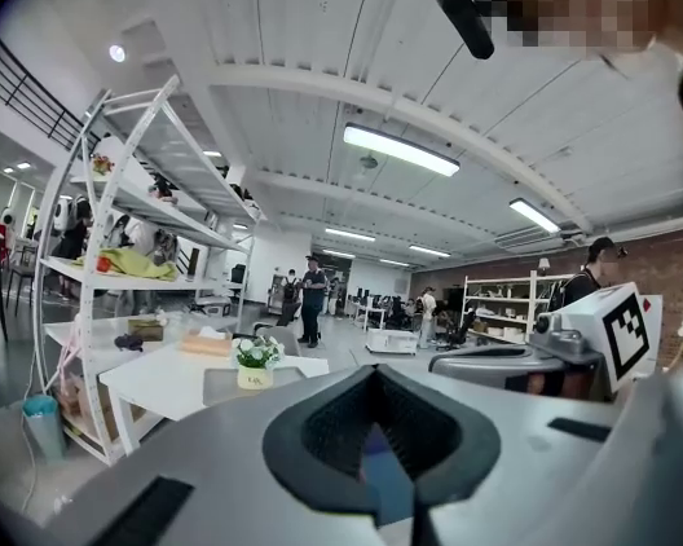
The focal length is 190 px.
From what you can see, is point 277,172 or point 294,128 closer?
point 294,128

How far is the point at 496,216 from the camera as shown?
299.4 cm

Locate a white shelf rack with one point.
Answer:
(148, 201)

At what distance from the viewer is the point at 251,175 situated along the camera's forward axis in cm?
311.2

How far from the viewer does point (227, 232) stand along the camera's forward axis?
260.3 cm

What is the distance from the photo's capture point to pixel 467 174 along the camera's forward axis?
86.92 inches

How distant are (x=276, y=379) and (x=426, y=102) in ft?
7.894

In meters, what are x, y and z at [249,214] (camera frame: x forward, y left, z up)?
(2.281, 1.144, 0.710)

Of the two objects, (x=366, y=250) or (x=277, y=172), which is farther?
(x=366, y=250)

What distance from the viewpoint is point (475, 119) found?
4.454 ft

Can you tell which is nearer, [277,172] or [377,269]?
[277,172]

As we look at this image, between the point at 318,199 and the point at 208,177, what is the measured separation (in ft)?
9.246

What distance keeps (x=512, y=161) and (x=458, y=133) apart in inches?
32.97

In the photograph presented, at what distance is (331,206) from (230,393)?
418.8 centimetres

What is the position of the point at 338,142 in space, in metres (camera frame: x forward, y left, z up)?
(2.291, 0.085, 1.702)

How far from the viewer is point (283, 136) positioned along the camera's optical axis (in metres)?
2.317

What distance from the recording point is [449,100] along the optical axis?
1.268 m

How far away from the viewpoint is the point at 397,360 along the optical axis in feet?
11.469
